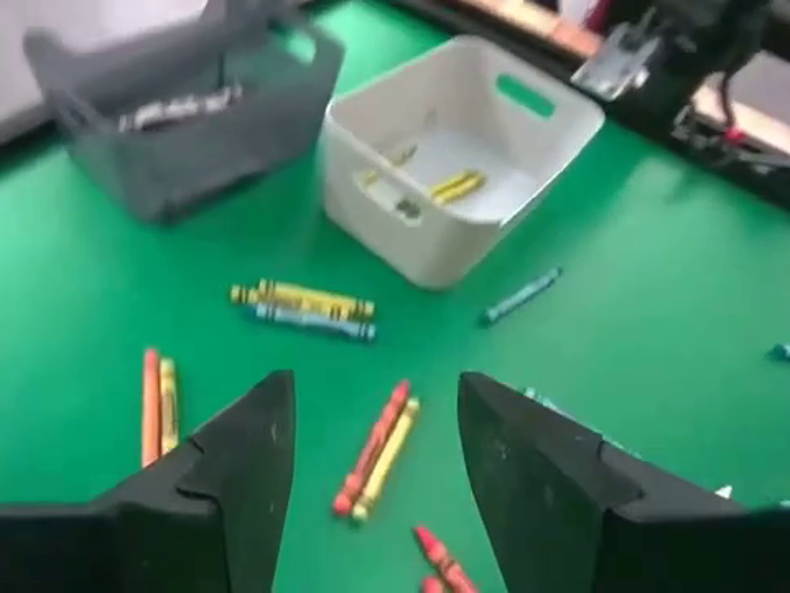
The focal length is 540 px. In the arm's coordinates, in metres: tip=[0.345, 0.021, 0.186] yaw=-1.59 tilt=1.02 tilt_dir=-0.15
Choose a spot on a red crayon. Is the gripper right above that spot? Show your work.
Red crayon: pixel (356, 478)
Spot straight below the gripper: (275, 577)
Error right in the picture ≈ 0.039 m
Error up in the picture ≈ 0.048 m
Picture right, in the arm's axes = (cos(yaw), sin(yaw)) = (cos(-1.59), sin(-1.59)) = (-0.019, -1.000)
Picture up, in the arm's axes = (-sin(yaw), cos(yaw)) = (1.000, -0.019)
Move = error right × picture right + error up × picture up = 0.039 × (-0.019, -1.000) + 0.048 × (1.000, -0.019) = (0.047, -0.040) m
Target = tip + move = (0.345, 0.021) + (0.047, -0.040) = (0.392, -0.019) m
Distance to move = √(0.047² + (-0.040)²) = 0.062 m
Lined up (within 0.02 m)? 0.062 ≥ 0.02, so no
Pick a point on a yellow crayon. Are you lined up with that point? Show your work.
Yellow crayon: pixel (394, 445)
Spot straight below the gripper: (275, 577)
Error right in the picture ≈ 0.062 m
Error up in the picture ≈ 0.067 m
Picture right, in the arm's axes = (cos(yaw), sin(yaw)) = (cos(-1.59), sin(-1.59)) = (-0.019, -1.000)
Picture up, in the arm's axes = (-sin(yaw), cos(yaw)) = (1.000, -0.019)
Move = error right × picture right + error up × picture up = 0.062 × (-0.019, -1.000) + 0.067 × (1.000, -0.019) = (0.066, -0.063) m
Target = tip + move = (0.345, 0.021) + (0.066, -0.063) = (0.411, -0.042) m
Distance to move = √(0.066² + (-0.063)²) = 0.091 m
Lined up (within 0.02 m)? 0.091 ≥ 0.02, so no
